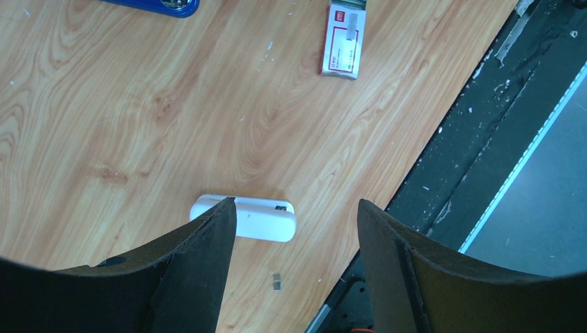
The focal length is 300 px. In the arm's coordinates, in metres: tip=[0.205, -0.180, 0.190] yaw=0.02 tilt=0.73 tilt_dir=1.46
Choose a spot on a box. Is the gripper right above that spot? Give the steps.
Box: pixel (343, 41)
Where the gripper would land: (275, 157)
Gap right in the image: about 0.068 m
Gap up in the image: about 0.122 m
Image right, in the arm's axes = (cos(yaw), sin(yaw)) = (cos(0.02), sin(0.02)) = (1.000, 0.020)
Image up, in the arm's axes = (-sin(yaw), cos(yaw)) = (-0.020, 1.000)
Move = gap right * image right + gap up * image up = 0.068 * (1.000, 0.020) + 0.122 * (-0.020, 1.000) = (0.066, 0.123) m
Goal = tip + move = (0.205, -0.180) + (0.066, 0.123) = (0.271, -0.057) m
Length of the move = sqrt(0.066^2 + 0.123^2) = 0.140 m
Lined up (within 0.02 m)? 0.140 >= 0.02, so no
